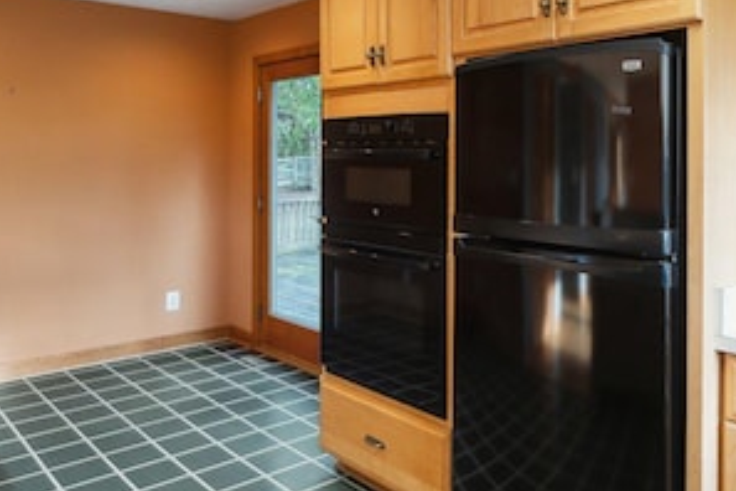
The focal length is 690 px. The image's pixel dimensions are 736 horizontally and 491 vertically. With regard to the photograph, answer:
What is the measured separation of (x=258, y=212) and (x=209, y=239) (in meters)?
0.47

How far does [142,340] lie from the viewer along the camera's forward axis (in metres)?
4.93

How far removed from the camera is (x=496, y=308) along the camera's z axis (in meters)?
2.09

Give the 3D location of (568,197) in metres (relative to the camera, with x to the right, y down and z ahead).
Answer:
(0.55, -0.14, 1.84)

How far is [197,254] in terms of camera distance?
5.09 metres

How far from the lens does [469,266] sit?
217cm

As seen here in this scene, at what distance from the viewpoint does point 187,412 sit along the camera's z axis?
3.86 m

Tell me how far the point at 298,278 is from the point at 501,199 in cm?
292

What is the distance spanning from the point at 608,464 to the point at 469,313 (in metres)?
0.59

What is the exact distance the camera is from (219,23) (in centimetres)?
496

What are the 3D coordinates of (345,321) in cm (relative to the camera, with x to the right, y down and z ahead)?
(-7, 28, 284)

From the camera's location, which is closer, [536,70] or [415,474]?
[536,70]

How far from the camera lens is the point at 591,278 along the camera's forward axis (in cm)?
181

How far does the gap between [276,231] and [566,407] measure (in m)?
3.24

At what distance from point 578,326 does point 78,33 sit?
12.5 feet

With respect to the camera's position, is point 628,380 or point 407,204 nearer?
point 628,380

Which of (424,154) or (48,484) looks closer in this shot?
(424,154)

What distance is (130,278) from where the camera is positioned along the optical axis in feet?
15.8

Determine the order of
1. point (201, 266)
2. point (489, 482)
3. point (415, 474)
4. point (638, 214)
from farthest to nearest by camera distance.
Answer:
point (201, 266) > point (415, 474) > point (489, 482) > point (638, 214)

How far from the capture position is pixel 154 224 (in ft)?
16.0

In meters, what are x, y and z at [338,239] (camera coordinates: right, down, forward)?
(-0.11, -0.04, 2.84)

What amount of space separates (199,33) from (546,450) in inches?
155

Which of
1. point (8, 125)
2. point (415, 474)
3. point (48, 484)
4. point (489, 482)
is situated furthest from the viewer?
point (8, 125)
